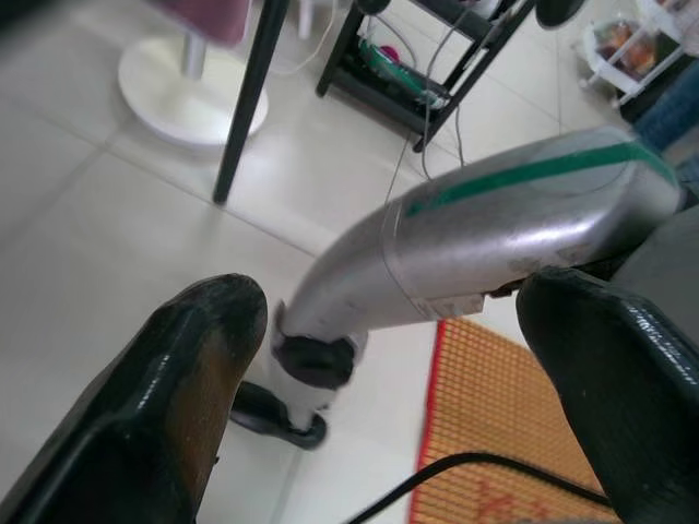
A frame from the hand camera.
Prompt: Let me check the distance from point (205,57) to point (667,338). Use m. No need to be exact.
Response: ~1.18m.

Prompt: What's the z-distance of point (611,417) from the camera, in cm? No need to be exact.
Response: ~7cm.

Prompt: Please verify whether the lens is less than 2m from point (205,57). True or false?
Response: True.

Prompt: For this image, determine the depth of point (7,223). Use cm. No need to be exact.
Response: ~81cm.

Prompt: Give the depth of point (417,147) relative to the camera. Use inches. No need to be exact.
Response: ~48in.

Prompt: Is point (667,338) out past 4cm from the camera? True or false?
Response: True.

